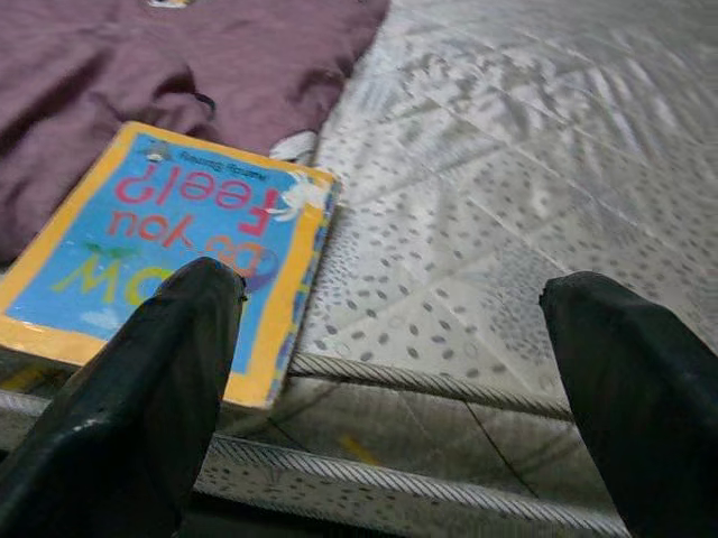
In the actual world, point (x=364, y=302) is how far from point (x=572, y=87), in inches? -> Roughly 17.6 inches.
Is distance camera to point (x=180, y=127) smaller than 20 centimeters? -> No
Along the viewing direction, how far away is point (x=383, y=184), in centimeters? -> 39.7 centimeters.
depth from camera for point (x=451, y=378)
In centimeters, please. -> Roughly 27.0 centimeters.
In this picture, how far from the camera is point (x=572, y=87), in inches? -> Estimated at 22.4 inches.
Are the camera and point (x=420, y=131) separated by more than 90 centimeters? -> No
